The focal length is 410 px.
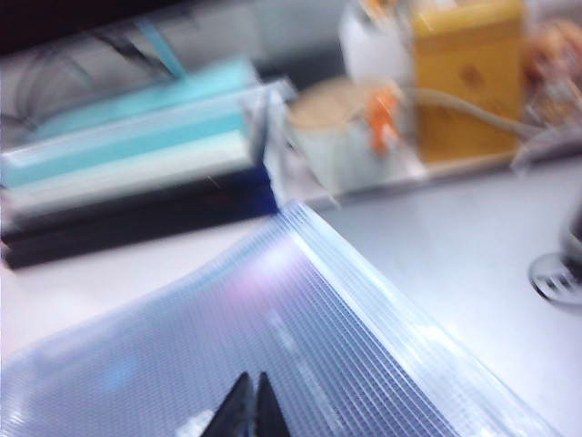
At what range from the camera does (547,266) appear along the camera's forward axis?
24.1cm

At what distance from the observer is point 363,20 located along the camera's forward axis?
39.7 centimetres

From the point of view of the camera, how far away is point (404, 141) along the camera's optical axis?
424 mm

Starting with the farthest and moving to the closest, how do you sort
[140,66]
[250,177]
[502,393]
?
[140,66] → [250,177] → [502,393]

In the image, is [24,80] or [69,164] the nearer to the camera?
[69,164]

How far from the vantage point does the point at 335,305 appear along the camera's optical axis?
26.1 cm

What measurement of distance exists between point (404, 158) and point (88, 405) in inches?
12.88

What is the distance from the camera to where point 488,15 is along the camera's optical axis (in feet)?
1.015

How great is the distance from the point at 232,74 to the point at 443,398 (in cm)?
37.9

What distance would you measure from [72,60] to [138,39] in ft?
0.355

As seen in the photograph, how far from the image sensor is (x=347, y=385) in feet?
0.702

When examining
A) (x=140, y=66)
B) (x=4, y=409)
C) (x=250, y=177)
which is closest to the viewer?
(x=4, y=409)

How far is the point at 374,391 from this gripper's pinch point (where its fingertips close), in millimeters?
130

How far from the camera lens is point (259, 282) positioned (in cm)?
30.6

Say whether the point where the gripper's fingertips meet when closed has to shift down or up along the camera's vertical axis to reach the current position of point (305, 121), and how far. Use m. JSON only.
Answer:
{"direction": "up", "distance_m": 0.119}

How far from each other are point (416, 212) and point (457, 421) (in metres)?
0.160

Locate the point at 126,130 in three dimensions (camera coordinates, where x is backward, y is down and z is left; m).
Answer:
(-0.398, -0.083, 0.163)

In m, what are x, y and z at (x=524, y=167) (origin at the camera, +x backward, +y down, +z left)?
(-0.327, -0.039, -0.179)

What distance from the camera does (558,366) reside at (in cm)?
19.5

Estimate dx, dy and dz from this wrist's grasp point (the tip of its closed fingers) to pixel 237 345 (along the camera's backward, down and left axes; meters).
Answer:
(-0.169, 0.045, 0.029)

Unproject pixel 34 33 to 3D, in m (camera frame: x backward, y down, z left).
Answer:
(-0.393, -0.175, 0.250)

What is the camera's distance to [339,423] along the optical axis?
199 millimetres

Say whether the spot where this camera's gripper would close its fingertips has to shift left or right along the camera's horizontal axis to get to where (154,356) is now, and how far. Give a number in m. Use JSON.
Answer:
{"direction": "left", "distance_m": 0.088}

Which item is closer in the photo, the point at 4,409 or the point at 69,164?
the point at 4,409

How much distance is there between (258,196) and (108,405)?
0.660 ft

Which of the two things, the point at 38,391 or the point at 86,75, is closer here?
the point at 38,391

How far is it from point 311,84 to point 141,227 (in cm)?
33.4
